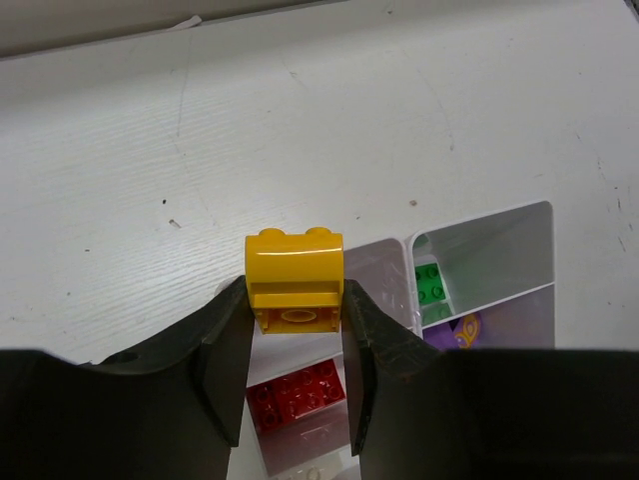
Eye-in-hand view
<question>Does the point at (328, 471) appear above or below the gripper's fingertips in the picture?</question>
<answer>below</answer>
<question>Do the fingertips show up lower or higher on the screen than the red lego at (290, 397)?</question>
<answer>higher</answer>
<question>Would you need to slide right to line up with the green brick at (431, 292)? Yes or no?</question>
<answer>yes</answer>
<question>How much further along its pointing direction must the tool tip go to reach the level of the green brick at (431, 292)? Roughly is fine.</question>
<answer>9 centimeters</answer>
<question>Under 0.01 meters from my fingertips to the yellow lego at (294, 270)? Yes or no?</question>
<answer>no</answer>
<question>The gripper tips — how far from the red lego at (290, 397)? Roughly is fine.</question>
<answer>15 centimeters</answer>
